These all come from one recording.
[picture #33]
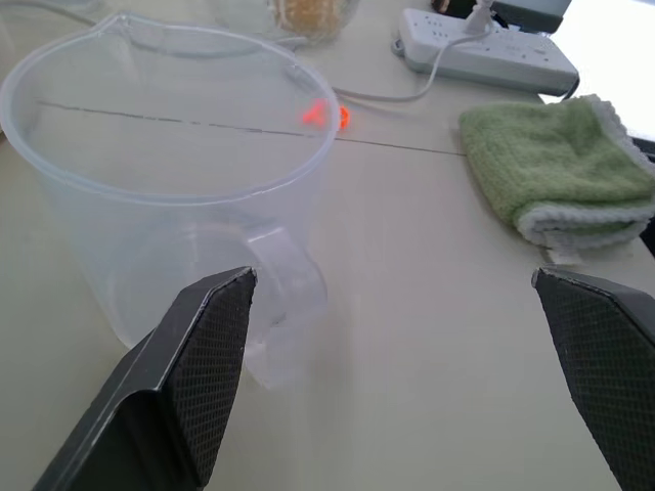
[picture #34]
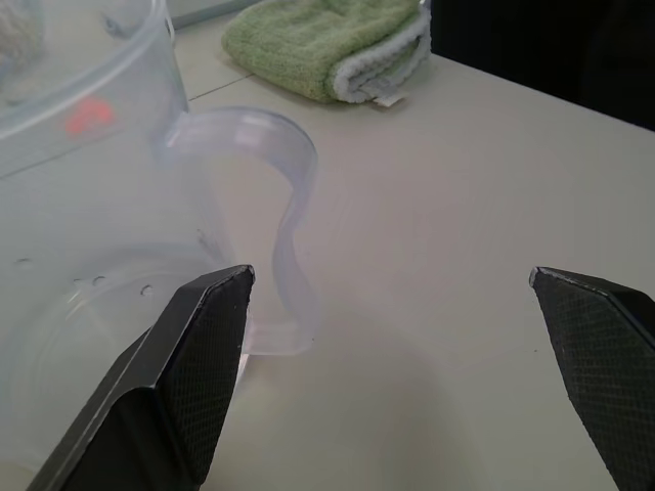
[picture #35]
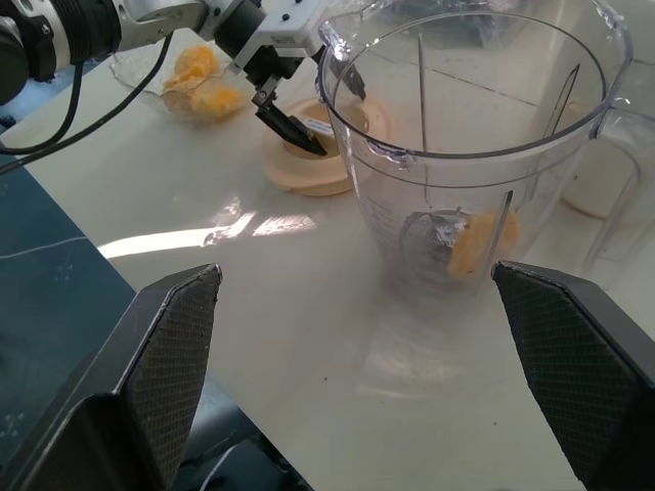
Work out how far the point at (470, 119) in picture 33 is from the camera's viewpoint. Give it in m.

about 0.337 metres

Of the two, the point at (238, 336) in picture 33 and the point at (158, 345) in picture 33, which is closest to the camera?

the point at (158, 345) in picture 33

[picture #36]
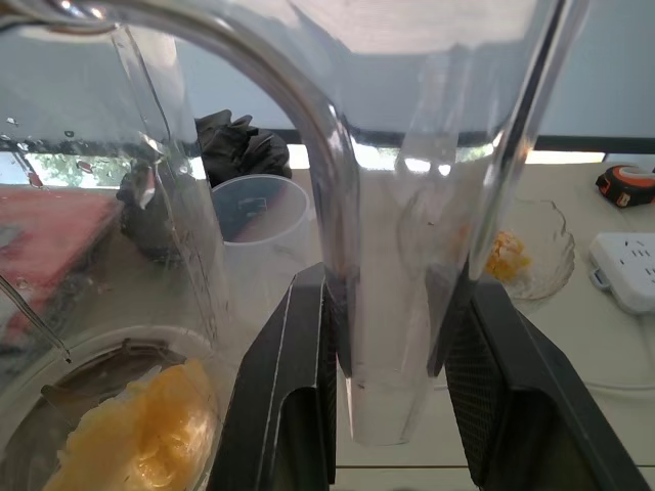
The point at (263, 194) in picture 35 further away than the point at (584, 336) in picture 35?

yep

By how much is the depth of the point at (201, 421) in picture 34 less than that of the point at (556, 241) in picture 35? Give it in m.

0.229 metres

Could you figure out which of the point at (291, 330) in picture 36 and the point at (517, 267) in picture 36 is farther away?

the point at (517, 267) in picture 36

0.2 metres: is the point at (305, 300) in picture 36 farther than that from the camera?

nope

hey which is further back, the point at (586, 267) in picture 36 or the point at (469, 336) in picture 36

the point at (586, 267) in picture 36

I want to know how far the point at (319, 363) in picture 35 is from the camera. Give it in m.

about 0.295 metres

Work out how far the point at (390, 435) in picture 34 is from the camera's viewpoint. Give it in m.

about 0.122 metres

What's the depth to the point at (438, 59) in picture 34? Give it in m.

about 0.330 metres

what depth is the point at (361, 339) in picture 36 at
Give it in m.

about 0.074 metres

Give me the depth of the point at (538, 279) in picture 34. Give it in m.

about 0.095 metres

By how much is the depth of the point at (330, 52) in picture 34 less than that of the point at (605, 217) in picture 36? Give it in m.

0.207 metres

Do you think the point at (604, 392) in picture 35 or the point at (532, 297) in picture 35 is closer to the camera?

the point at (604, 392) in picture 35

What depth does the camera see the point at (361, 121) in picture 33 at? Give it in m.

about 0.324 metres

